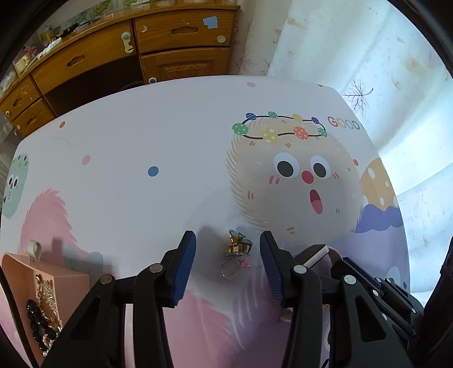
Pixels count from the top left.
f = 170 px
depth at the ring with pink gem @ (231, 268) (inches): 5.1
